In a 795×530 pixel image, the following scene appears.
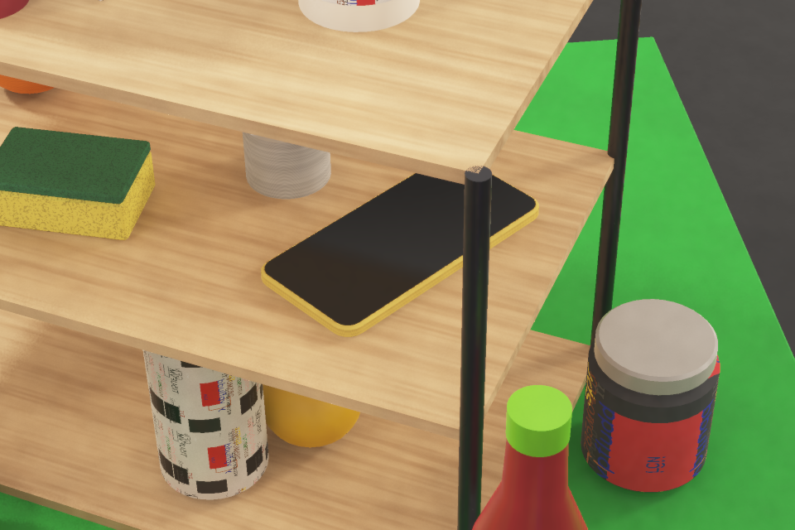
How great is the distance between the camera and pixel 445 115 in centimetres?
75.9

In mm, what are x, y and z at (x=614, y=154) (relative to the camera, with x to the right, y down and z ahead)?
(133, -67, 1005)

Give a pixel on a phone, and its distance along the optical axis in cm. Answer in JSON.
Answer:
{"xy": [387, 252], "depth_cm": 92.7}

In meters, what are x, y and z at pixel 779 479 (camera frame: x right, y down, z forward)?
(0.240, 0.134, 1.032)

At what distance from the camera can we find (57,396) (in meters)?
1.084

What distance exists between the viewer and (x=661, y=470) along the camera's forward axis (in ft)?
3.295

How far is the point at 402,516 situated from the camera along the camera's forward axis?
39.41 inches

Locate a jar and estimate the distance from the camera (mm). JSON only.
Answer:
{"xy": [650, 395], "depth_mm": 971}

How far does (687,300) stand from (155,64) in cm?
50.5

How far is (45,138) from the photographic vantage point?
38.23 inches

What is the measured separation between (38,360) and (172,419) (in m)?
0.183

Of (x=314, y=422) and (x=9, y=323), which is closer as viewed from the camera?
(x=314, y=422)

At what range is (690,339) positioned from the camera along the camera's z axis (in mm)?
985

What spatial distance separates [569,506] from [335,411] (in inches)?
10.02

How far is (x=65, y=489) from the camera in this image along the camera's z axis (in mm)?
1020

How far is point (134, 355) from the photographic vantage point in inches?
43.84

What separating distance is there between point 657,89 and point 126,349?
0.515 metres

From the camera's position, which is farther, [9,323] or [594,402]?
[9,323]

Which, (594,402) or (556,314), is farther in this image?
(556,314)
